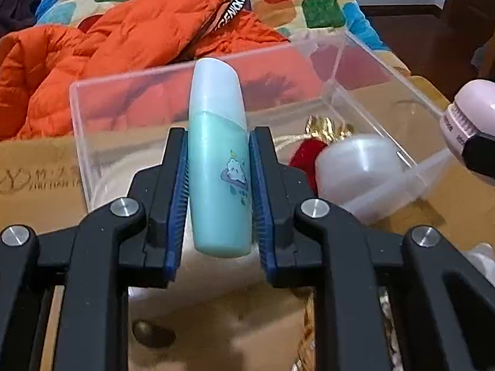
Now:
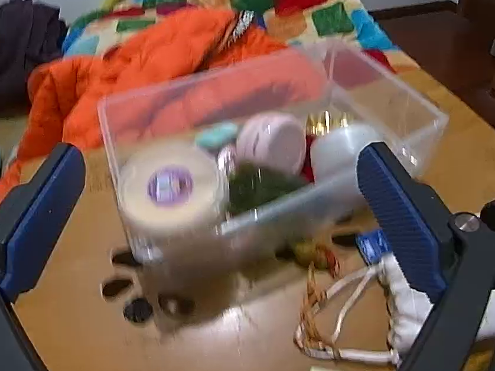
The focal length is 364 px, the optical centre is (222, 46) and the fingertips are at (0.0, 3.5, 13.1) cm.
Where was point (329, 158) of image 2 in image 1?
[337, 172]
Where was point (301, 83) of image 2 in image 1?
[298, 78]
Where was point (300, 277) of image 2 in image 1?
[297, 308]
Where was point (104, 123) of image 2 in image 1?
[75, 108]
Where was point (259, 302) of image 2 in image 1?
[249, 335]
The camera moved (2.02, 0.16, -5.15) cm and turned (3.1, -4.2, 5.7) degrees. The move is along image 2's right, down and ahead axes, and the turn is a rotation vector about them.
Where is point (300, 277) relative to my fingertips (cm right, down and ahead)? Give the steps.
Match in image 1: (297, 308)
Lens distortion: too large to triangulate
Depth by eye ≈ 22.4 cm
Right of the camera ≈ 5.8 cm
Down from the camera ≈ 17.0 cm
From the fingertips = (right, down, depth) - fingertips = (5.8, 17.0, 22.4) - (0.0, 3.5, 13.1) = (5.8, 13.5, 9.3) cm
Would the fingertips close on that exact spot? no
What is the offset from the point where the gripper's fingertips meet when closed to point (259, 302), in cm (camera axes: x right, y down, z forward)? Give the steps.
Match in image 1: (249, 335)
Lens distortion: too large to triangulate
Depth by eye ≈ 20.9 cm
Right of the camera ≈ 2.6 cm
Down from the camera ≈ 18.0 cm
From the fingertips = (right, down, depth) - fingertips = (2.6, 18.0, 20.9) - (0.0, 3.5, 13.1) = (2.6, 14.5, 7.8) cm
Would the fingertips close on that exact spot? no
